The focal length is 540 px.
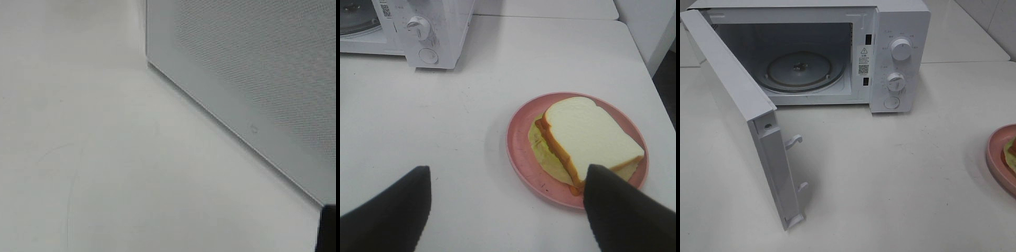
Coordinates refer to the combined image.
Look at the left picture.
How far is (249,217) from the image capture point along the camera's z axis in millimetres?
404

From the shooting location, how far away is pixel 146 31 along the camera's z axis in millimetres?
506

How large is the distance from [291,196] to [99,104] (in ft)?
0.618

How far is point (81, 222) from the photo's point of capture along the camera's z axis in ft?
1.298

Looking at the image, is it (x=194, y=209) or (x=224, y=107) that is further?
(x=224, y=107)

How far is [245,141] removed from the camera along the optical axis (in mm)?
457

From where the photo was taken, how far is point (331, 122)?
357 millimetres

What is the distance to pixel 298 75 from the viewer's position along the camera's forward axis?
365mm

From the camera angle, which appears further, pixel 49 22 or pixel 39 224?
pixel 49 22

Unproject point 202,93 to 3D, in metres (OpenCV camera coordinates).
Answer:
(0.030, -0.028, 0.475)

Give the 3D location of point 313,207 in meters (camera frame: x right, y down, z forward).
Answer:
(0.110, 0.062, 0.413)

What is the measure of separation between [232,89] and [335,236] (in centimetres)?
32.0

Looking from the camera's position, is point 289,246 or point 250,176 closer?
point 289,246

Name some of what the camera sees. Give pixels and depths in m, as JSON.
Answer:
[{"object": "microwave door", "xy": [306, 62], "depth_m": 0.353}]

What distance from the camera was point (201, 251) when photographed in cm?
38.1

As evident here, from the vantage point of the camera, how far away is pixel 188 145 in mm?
458

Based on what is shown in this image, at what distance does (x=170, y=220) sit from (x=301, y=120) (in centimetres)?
11.9
